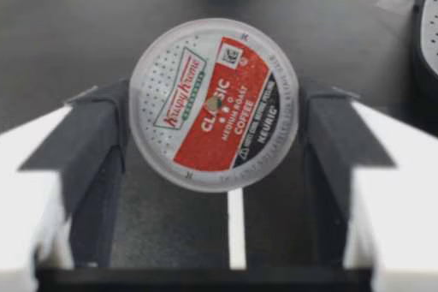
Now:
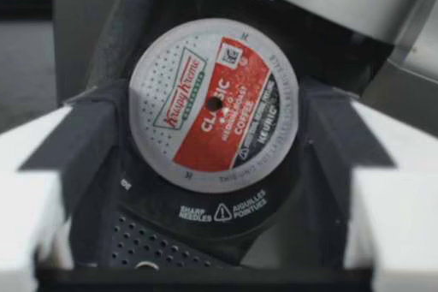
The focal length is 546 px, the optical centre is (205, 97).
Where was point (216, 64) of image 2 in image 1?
moved
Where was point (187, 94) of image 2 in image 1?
moved
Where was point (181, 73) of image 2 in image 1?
moved
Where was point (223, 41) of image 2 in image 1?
moved
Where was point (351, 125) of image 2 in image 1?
on the gripper
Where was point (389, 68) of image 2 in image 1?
out of view
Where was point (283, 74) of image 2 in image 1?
moved
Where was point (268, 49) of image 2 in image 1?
moved
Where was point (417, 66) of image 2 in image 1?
out of view
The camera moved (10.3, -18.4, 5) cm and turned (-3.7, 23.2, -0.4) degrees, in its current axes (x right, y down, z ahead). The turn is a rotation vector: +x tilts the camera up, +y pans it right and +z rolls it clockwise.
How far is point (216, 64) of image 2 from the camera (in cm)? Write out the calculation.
In image 1: it moved, so can't triangulate
Depth by eye: about 12.6 cm
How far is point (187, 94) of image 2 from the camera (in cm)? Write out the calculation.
In image 1: it moved, so can't triangulate
Depth by eye: about 12.7 cm
